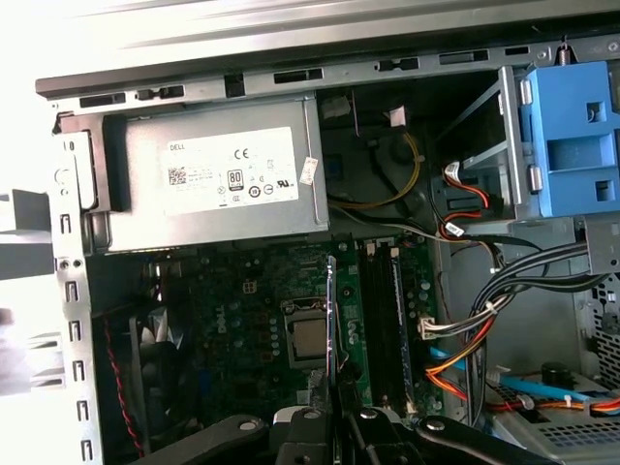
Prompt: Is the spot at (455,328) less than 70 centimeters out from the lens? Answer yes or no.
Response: yes

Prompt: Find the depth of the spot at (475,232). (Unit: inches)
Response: 10.8 inches

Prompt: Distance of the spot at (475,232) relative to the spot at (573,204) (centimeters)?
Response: 7.5 centimeters

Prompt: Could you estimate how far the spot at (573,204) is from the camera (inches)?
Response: 8.0 inches

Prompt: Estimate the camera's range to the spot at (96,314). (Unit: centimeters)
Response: 21.8 centimeters

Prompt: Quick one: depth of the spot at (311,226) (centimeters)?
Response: 22.1 centimeters

